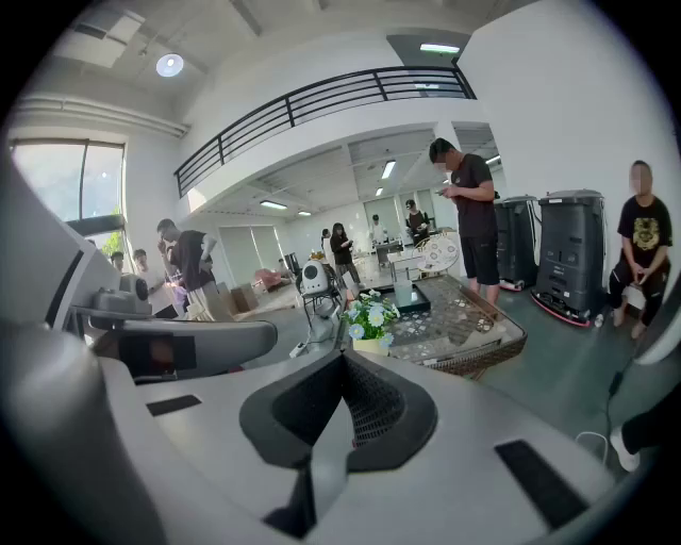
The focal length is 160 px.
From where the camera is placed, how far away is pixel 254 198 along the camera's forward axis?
3691 millimetres

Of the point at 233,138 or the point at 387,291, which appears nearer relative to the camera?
the point at 387,291

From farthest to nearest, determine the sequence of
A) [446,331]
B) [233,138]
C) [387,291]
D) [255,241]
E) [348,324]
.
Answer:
[255,241] > [233,138] > [387,291] > [348,324] > [446,331]

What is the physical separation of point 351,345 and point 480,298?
1.798 feet

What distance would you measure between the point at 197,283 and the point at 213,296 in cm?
25.6

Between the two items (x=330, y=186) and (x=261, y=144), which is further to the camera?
(x=330, y=186)

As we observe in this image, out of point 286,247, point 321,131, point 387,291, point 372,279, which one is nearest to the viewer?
point 387,291

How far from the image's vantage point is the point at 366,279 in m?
4.035

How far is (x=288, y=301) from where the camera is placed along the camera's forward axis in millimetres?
3525

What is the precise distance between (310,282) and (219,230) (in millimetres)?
3729

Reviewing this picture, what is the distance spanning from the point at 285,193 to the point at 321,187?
1021 mm

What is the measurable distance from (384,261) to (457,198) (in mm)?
3308

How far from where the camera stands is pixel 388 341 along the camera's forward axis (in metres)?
0.352

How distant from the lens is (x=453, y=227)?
5.372m

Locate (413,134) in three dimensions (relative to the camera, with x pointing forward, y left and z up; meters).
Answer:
(2.306, -1.330, 2.577)

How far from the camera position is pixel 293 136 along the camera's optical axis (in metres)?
1.873

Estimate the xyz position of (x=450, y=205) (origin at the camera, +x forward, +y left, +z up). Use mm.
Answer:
(5088, -4054, 2493)

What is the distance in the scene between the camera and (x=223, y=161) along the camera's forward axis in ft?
7.350

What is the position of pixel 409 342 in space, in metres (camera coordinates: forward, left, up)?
(0.463, -0.212, -0.220)

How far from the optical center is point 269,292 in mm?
5083

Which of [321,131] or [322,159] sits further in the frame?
[322,159]

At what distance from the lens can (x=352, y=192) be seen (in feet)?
16.530

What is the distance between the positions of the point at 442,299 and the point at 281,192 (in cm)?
439.5
